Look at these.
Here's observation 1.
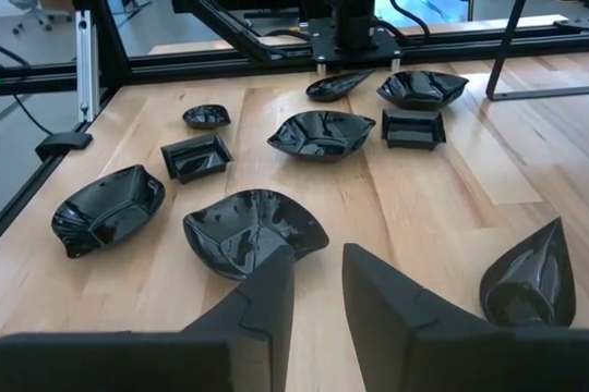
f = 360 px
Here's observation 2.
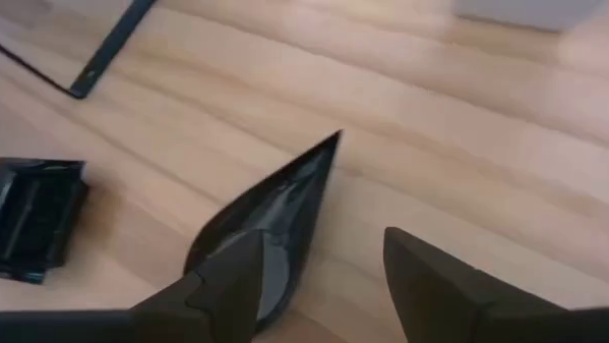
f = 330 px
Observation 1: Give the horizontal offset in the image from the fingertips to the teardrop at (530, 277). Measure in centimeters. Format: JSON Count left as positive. {"left_cm": -14.7}
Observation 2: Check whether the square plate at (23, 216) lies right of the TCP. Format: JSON {"result": false}
